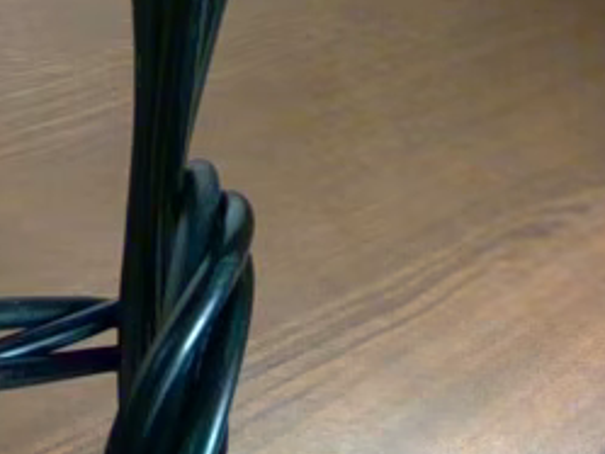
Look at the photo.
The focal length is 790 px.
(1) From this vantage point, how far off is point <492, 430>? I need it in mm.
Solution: about 450 mm
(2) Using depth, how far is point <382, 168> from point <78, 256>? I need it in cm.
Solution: about 21 cm
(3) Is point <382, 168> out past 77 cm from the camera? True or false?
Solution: false
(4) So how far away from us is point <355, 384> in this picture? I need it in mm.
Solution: about 417 mm
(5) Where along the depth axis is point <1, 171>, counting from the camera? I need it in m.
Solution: about 0.37 m
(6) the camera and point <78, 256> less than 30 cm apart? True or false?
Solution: false
